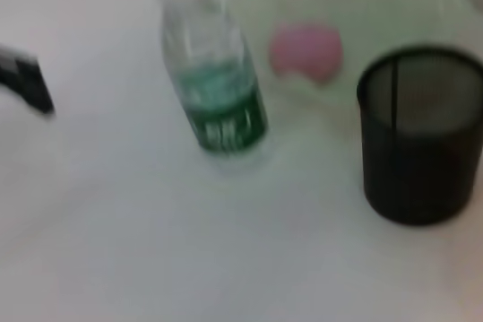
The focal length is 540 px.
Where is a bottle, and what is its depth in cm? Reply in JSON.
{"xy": [206, 53], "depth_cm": 35.8}
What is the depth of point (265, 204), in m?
0.421
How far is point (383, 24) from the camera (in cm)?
51.0
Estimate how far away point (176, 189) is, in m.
0.441
